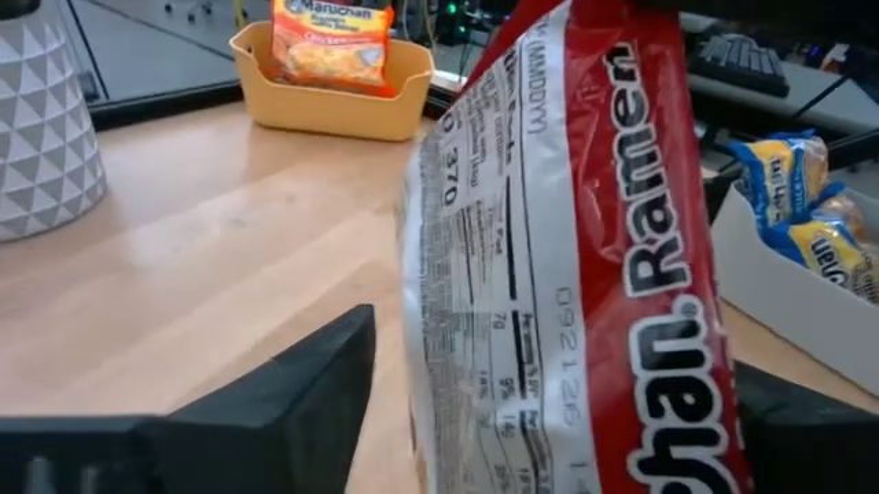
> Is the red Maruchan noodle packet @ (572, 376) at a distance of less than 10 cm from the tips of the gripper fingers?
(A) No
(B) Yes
B
